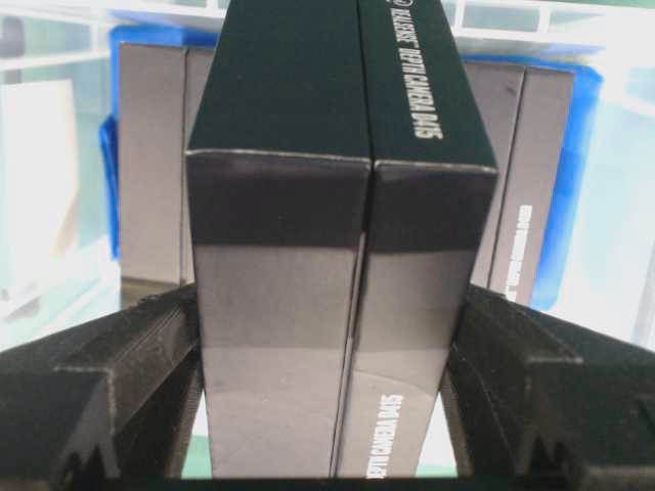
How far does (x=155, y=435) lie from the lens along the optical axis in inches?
4.76

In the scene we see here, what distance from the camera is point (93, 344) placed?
4.01 inches

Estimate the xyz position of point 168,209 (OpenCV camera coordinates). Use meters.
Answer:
(-0.074, -0.022, 0.317)

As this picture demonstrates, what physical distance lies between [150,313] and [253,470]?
0.053 meters

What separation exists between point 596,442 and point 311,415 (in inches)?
2.96

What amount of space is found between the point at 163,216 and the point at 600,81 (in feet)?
0.795

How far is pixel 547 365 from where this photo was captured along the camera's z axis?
9.2 cm

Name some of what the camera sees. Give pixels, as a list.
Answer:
- box [338,257]

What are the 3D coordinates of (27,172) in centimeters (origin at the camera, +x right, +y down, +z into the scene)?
(-14.0, -3.9, 31.4)

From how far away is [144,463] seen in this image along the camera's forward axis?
117 millimetres

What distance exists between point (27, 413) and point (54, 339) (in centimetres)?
2.6

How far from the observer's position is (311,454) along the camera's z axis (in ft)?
0.489

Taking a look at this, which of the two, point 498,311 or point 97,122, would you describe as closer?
point 498,311

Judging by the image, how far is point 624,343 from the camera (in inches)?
3.97

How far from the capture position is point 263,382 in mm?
138

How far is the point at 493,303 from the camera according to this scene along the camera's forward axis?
0.123 metres

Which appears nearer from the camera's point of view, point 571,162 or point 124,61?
point 124,61

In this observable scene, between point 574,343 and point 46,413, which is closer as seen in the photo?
point 46,413
